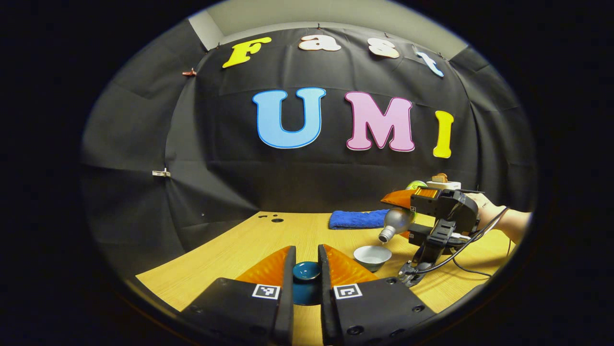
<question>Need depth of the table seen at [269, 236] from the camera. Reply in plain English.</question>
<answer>The depth is 45.6cm.</answer>
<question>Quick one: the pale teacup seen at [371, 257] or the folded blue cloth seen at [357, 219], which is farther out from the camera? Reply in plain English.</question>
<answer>Farther: the folded blue cloth</answer>
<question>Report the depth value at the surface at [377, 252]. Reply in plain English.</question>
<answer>About 27.4cm from the camera.</answer>
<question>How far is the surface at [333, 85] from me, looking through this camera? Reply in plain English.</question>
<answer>Close to 61.4cm.</answer>
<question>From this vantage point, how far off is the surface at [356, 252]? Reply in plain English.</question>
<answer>It's roughly 28.2cm from the lens.</answer>
